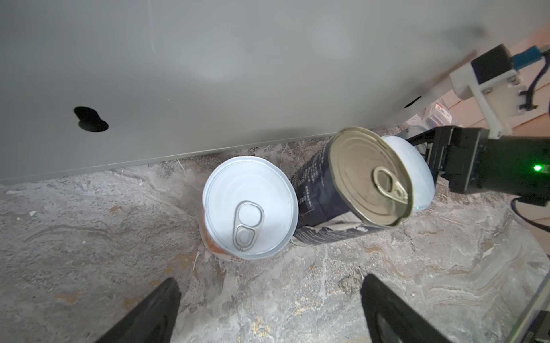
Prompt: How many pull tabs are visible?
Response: There are two pull tabs.

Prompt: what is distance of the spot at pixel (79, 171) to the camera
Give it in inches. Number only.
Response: 6.3

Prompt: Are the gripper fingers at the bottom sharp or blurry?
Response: blurry

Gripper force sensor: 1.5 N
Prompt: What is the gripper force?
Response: 1.5 N

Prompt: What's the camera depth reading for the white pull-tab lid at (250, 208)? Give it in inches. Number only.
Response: 5.7

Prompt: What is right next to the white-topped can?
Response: a dark can with a gold lid

